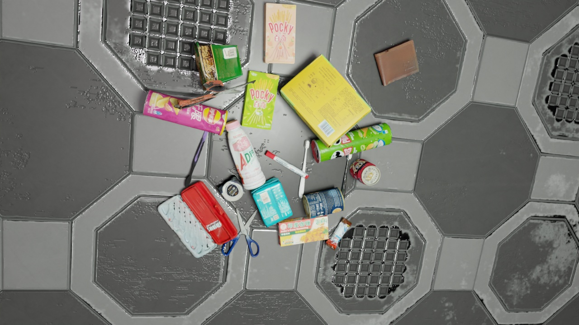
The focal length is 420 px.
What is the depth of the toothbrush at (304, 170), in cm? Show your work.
Edge pixels: (308, 140), (301, 198)
Physical span parallel to the image plane ≈ 17.6 cm
Span in pixels = √((308 − 301)² + (198 − 140)²) = 58 px
Depth = focal length × physical span ÷ span in pixels = 420 × 17.6 ÷ 58 = 127.4 cm
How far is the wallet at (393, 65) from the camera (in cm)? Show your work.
Edge pixels: (378, 70), (416, 55)
Physical span parallel to the image plane ≈ 12.2 cm
Span in pixels = √((416 − 378)² + (70 − 55)²) = 41 px
Depth = focal length × physical span ÷ span in pixels = 420 × 12.2 ÷ 41 = 125.0 cm
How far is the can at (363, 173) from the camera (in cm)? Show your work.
Edge pixels: (352, 163), (378, 180)
Physical span parallel to the image plane ≈ 9.6 cm
Span in pixels = √((378 − 352)² + (180 − 163)²) = 31 px
Depth = focal length × physical span ÷ span in pixels = 420 × 9.6 ÷ 31 = 130.1 cm
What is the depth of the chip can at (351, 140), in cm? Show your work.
Edge pixels: (311, 151), (391, 132)
Physical span parallel to the image plane ≈ 24.4 cm
Span in pixels = √((391 − 311)² + (151 − 132)²) = 82 px
Depth = focal length × physical span ÷ span in pixels = 420 × 24.4 ÷ 82 = 125.0 cm
